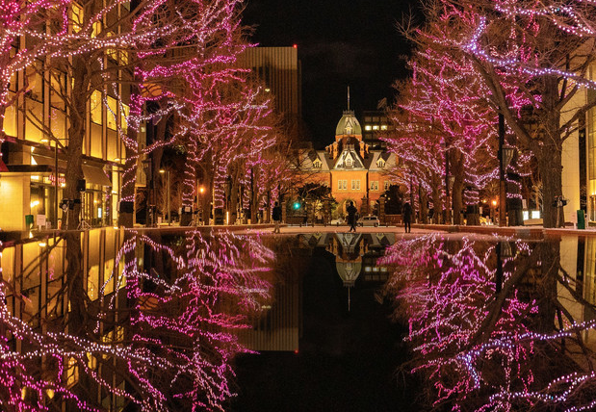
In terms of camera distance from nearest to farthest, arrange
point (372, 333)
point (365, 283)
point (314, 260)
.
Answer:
point (372, 333) < point (365, 283) < point (314, 260)

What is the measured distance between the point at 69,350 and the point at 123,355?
45 cm

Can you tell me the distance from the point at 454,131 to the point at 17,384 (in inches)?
1526

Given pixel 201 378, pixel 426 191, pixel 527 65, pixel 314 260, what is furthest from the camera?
pixel 426 191

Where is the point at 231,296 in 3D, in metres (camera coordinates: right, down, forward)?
(-0.80, 1.08, 9.83)

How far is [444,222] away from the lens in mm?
52705

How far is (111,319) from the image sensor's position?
25.2ft

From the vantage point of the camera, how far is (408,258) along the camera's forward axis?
17147mm

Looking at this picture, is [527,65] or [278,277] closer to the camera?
[278,277]

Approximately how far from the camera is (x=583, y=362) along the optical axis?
5568 millimetres

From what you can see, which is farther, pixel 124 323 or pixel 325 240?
pixel 325 240

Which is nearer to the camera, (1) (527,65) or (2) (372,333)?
(2) (372,333)

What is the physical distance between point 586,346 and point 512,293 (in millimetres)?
3617

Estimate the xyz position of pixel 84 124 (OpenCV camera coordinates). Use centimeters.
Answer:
(-726, -277, 2756)

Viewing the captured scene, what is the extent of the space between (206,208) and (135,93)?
1242cm

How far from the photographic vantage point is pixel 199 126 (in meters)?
41.2

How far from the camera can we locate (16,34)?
1989 centimetres

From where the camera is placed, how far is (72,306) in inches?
341

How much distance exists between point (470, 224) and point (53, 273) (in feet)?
104

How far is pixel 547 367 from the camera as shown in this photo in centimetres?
540

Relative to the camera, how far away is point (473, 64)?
88.8 feet

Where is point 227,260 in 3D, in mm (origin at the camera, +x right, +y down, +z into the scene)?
(-1421, 1094, 16543)

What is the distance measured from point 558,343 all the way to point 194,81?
34607 millimetres
